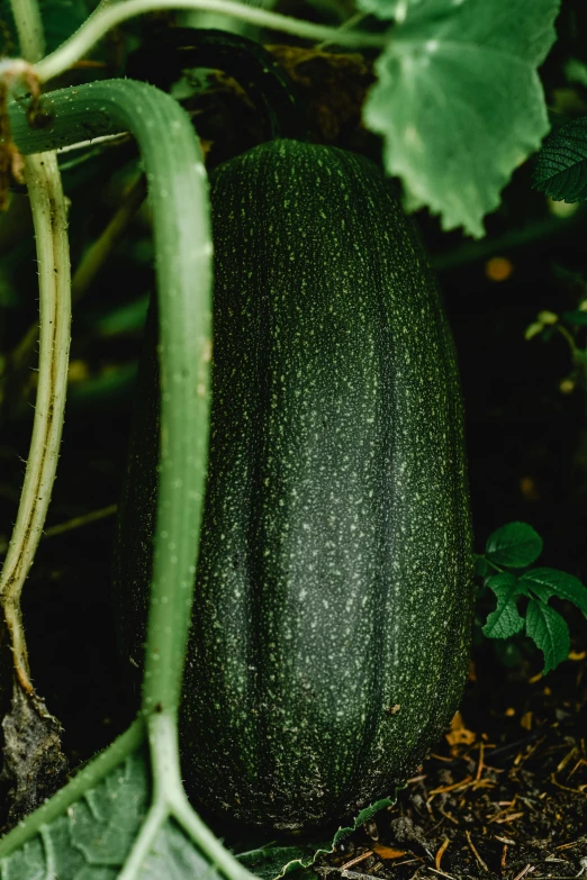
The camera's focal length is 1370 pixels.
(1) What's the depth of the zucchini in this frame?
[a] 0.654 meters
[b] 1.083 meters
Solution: a
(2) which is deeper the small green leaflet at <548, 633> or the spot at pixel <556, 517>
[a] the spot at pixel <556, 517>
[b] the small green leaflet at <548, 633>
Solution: a
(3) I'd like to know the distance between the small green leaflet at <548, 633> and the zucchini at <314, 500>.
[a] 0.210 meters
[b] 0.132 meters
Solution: b
